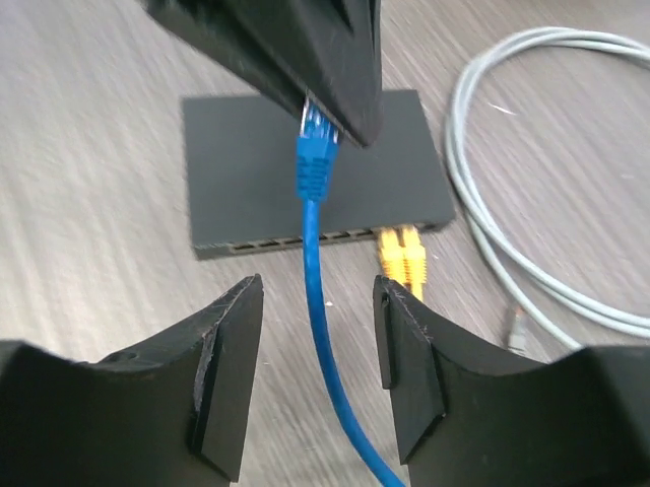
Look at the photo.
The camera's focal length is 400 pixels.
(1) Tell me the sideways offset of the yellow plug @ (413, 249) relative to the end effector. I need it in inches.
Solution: About 2.2 inches right, I think.
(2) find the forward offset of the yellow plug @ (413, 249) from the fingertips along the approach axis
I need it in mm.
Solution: 70 millimeters in the pointing direction.
